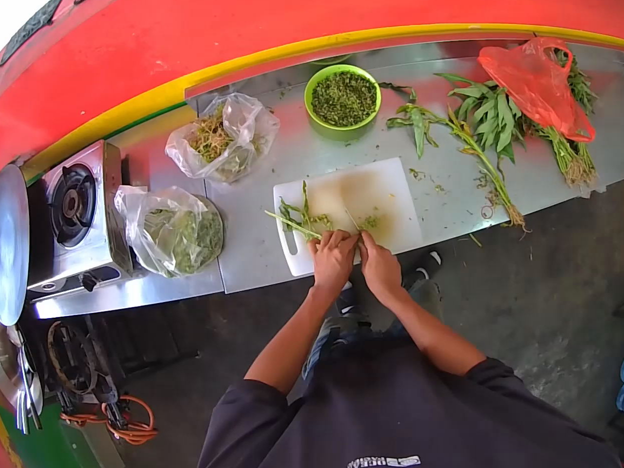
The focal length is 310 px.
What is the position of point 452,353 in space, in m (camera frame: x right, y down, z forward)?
(0.214, 0.194, 0.420)

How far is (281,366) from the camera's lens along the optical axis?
0.436 meters

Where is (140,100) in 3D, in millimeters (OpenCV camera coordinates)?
(-472, -342, 672)

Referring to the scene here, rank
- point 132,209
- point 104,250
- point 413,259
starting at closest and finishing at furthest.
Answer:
point 132,209 → point 104,250 → point 413,259

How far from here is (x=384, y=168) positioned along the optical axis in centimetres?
69.0

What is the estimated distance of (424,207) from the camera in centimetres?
67.2

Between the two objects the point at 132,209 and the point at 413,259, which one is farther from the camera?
the point at 413,259

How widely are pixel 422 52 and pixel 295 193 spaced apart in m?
0.535

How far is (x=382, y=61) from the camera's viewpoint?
0.733 m

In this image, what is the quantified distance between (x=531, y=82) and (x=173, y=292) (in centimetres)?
107.6

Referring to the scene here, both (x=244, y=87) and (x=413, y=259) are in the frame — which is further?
(x=413, y=259)

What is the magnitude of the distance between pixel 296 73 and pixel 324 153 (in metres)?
0.241

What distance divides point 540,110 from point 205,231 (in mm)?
843

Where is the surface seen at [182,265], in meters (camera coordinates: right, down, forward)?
(-0.312, 0.080, 0.689)

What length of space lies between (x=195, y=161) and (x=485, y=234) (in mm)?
1382

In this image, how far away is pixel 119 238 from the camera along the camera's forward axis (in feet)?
2.239

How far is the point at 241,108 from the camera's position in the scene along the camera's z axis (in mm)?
660

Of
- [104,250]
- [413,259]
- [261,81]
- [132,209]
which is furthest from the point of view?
[413,259]

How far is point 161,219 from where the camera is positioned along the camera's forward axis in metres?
0.648

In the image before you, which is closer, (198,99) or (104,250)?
(104,250)

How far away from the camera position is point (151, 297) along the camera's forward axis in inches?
27.98

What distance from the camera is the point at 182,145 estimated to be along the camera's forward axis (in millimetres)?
650

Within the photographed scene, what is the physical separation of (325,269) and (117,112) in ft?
2.355
